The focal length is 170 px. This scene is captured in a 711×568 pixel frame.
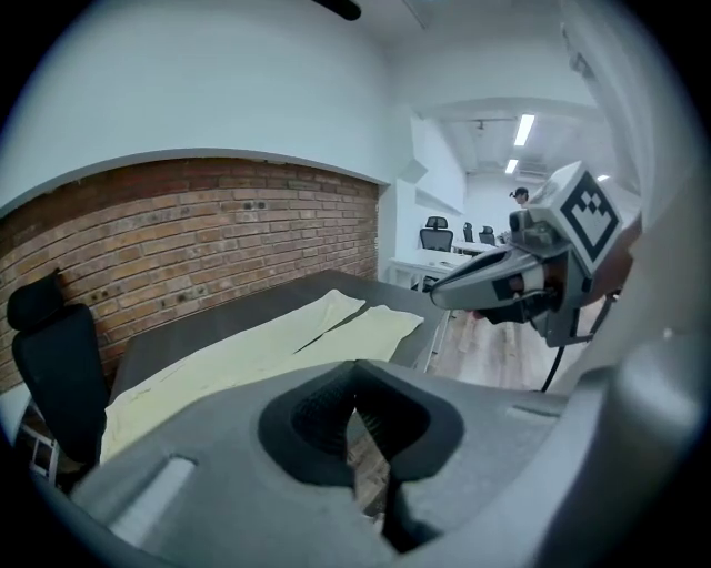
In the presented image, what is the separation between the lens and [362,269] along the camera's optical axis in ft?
4.877

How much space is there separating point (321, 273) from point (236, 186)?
2.271 ft

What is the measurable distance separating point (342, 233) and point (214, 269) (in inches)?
33.41

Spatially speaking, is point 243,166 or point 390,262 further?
point 390,262

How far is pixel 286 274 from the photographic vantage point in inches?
36.63

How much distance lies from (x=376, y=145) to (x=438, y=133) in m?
2.306

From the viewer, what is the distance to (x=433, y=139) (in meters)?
2.065

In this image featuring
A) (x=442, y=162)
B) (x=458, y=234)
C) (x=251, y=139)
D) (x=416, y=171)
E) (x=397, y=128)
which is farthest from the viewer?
(x=458, y=234)

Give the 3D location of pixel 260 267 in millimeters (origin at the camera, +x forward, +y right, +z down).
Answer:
(807, -494, -66)

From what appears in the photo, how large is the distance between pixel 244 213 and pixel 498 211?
241.29 inches

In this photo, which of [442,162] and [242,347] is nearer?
[242,347]

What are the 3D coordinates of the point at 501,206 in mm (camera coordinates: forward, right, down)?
(3883, 4411, -2231)

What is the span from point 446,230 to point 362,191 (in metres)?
1.705

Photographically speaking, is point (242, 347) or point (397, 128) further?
point (397, 128)

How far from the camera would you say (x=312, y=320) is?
0.576 metres

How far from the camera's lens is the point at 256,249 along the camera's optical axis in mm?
771

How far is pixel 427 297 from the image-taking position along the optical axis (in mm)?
721

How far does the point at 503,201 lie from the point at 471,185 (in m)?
1.109

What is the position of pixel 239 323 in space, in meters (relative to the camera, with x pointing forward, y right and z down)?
(0.545, -0.432, 0.161)

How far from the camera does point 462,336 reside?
60.85 inches

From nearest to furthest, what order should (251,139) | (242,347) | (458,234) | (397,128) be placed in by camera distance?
(242,347) → (251,139) → (397,128) → (458,234)

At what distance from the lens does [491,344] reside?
4.529ft

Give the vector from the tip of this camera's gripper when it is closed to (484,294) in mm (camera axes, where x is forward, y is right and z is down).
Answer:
(16, 106, -41)

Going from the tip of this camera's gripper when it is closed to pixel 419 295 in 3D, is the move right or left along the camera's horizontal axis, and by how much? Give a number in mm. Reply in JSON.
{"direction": "right", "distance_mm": 285}

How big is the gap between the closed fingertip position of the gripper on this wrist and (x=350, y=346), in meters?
0.366

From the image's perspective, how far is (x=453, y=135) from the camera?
2.848 meters

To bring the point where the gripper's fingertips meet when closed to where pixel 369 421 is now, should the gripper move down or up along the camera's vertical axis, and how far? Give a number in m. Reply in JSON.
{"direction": "down", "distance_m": 0.036}
